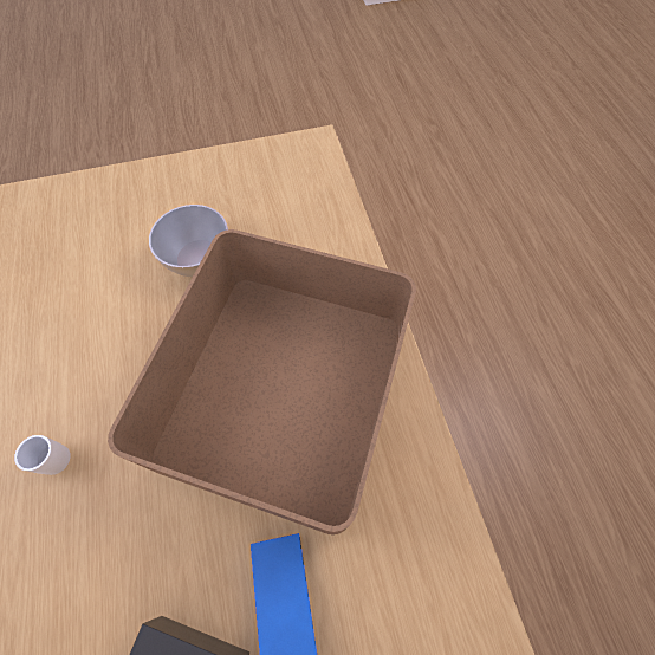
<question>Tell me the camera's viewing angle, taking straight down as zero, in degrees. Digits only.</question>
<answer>27</answer>
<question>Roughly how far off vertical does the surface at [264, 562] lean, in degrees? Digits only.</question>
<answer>80</answer>
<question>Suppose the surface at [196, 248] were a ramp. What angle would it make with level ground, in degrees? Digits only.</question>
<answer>0</answer>
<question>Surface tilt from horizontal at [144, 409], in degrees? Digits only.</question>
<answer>90</answer>
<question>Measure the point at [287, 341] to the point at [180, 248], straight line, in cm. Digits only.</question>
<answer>22</answer>
